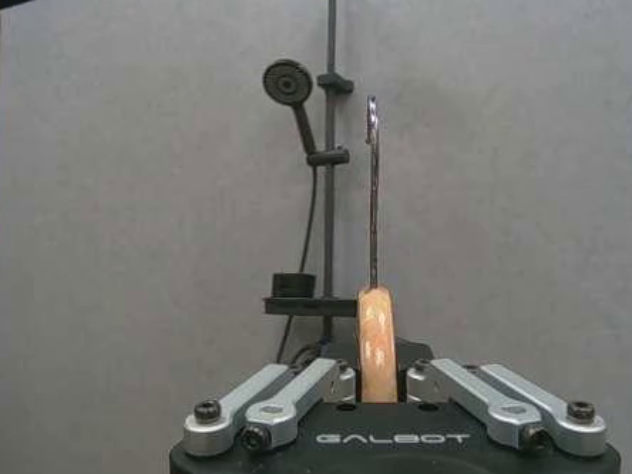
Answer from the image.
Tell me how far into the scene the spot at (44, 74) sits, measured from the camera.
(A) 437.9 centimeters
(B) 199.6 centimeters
(B)

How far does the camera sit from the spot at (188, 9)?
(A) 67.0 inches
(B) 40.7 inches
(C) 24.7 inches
(A)

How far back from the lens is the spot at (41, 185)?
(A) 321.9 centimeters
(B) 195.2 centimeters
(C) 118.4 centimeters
(B)

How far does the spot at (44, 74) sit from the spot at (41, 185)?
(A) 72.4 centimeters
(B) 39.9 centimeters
(B)

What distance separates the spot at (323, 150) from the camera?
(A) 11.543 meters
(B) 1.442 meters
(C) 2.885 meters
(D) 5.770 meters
(B)

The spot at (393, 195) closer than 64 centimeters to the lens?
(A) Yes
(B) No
(B)

